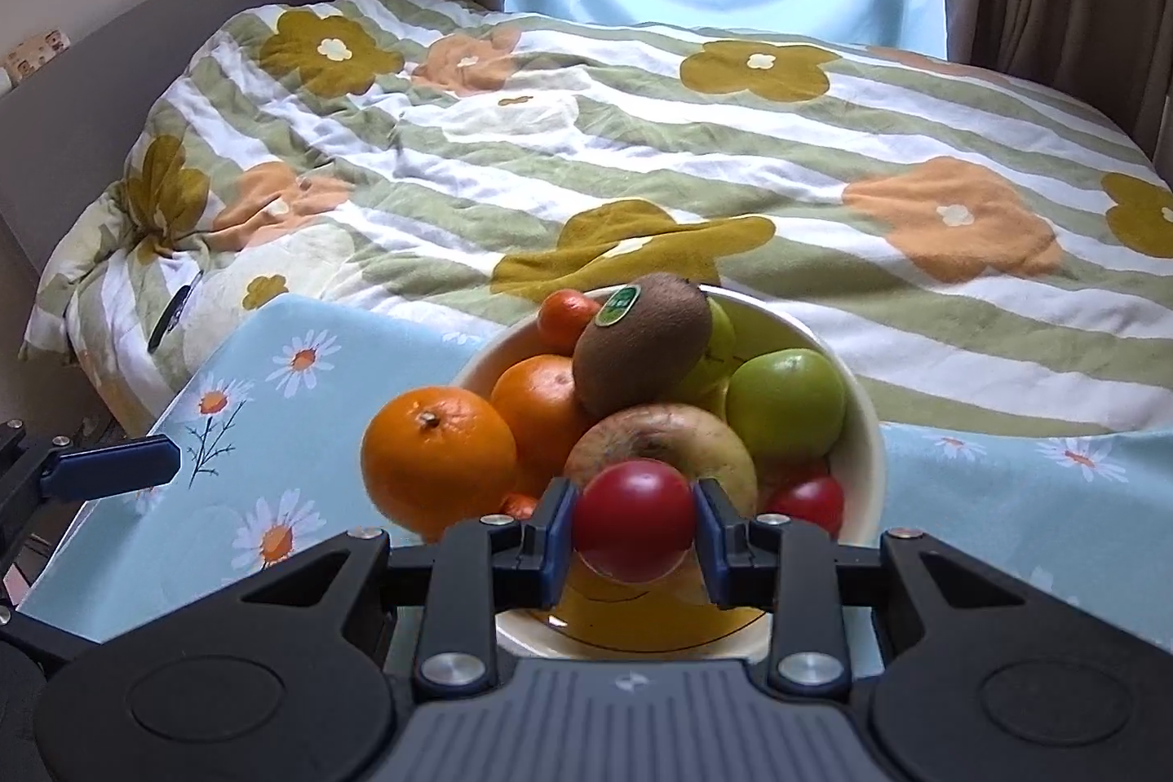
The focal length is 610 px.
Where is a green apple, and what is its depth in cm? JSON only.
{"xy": [787, 401], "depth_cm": 24.2}
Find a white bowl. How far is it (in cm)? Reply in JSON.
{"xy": [760, 331], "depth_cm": 29.2}
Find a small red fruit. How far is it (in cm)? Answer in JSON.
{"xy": [633, 519], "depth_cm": 12.5}
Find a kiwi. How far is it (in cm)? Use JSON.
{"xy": [652, 331], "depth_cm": 22.6}
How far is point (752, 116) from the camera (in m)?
0.845
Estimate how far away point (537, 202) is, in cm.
76.4
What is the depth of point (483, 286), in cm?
65.4
